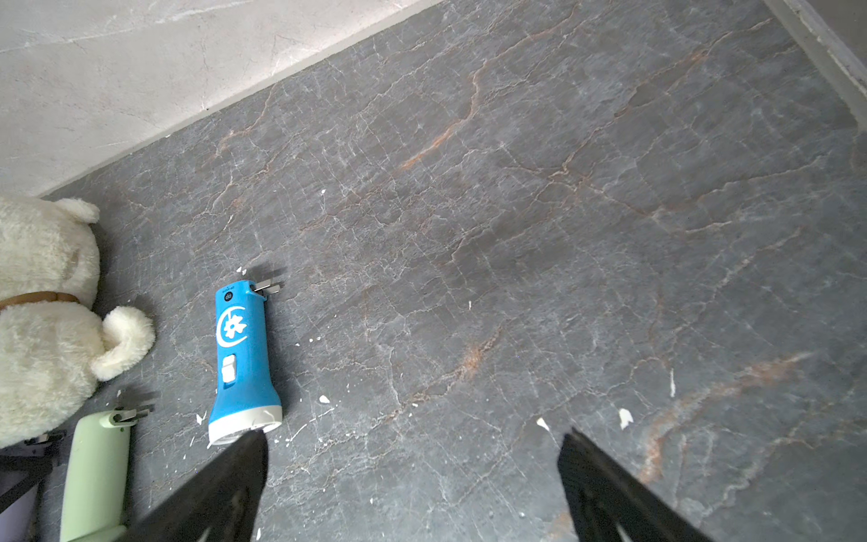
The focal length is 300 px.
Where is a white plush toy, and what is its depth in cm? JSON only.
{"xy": [64, 348], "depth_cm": 26.0}
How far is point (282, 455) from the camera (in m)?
0.238
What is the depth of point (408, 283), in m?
0.244
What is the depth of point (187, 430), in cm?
26.8
